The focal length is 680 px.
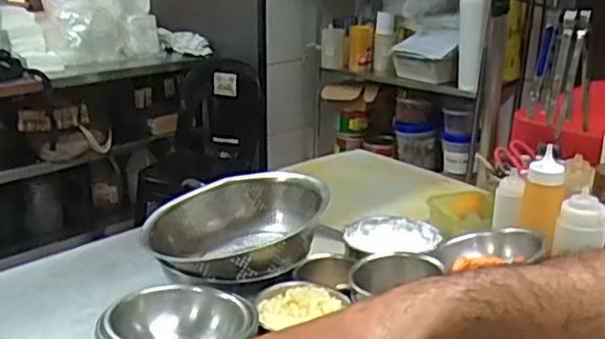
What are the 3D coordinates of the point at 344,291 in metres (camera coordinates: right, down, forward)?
(0.052, 0.150, 0.837)

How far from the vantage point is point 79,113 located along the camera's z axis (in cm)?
253.1

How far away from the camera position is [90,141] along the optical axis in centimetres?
255.2

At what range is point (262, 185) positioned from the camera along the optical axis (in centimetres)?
104.7

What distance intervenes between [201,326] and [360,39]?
6.403 ft

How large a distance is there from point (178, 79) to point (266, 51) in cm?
36.6

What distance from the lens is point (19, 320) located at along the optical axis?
0.919m

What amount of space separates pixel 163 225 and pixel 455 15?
67.38 inches

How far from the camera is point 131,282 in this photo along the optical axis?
1.024 meters

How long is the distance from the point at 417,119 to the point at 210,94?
0.817 m

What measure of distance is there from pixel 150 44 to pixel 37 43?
44.2 centimetres

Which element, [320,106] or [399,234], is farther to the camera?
[320,106]

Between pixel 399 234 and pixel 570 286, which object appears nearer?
pixel 570 286

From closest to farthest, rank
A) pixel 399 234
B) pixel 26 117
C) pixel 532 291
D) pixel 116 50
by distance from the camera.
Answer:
1. pixel 532 291
2. pixel 399 234
3. pixel 26 117
4. pixel 116 50

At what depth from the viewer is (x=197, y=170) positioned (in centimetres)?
275.0

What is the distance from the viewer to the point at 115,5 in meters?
2.594

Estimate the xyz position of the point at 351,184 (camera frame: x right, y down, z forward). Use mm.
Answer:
(104, 31, 1439)

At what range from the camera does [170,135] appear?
8.936ft

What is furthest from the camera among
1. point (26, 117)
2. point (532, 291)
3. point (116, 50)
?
point (116, 50)

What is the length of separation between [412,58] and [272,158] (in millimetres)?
719

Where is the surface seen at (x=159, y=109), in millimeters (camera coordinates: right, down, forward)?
(-564, -239, 2712)

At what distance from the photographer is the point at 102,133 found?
102.51 inches

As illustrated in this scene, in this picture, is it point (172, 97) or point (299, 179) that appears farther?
point (172, 97)
